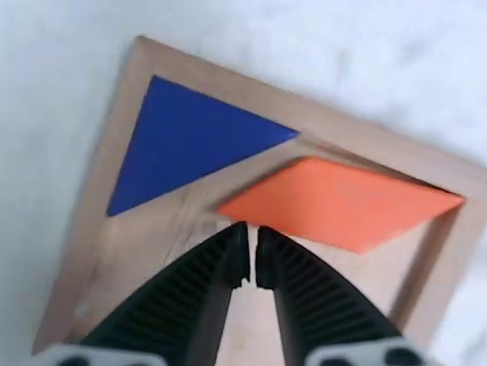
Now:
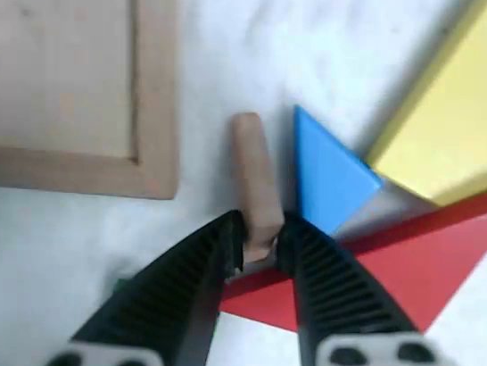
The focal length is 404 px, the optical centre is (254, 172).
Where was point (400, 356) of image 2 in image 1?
on the gripper
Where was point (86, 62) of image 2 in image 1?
hidden
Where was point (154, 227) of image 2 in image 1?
out of view
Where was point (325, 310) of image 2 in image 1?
on the gripper
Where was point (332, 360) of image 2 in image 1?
on the gripper
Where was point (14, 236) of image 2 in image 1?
out of view
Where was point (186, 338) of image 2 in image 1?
on the gripper
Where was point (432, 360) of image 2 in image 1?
on the gripper
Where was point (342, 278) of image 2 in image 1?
on the gripper
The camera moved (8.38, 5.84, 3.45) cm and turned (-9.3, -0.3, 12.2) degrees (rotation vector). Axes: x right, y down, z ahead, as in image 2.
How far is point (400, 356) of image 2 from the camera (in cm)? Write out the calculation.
Same point in image 1: it moves with the camera, so can't triangulate
Depth by eye ~ 7.5 cm
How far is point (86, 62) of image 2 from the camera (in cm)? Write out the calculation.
Same point in image 1: hidden, so can't triangulate
Depth by eye ~ 12.0 cm
